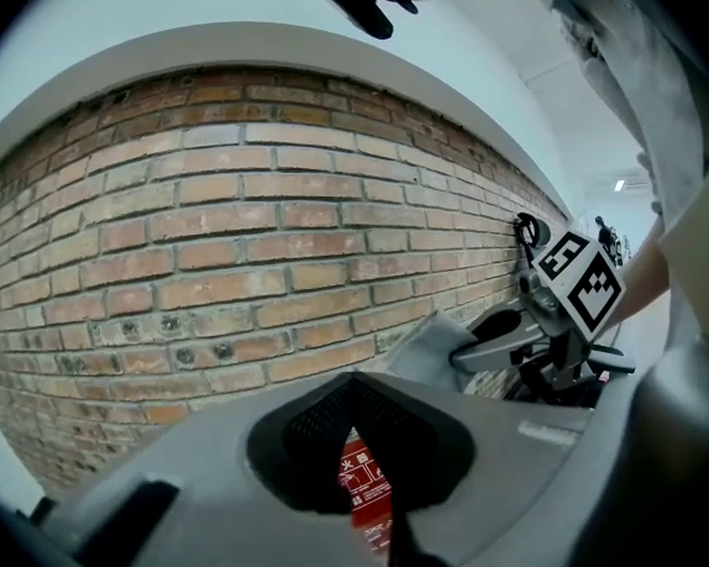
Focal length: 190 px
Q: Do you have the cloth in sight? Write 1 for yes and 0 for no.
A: 1
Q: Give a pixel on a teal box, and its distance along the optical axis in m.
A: Teal box not visible.
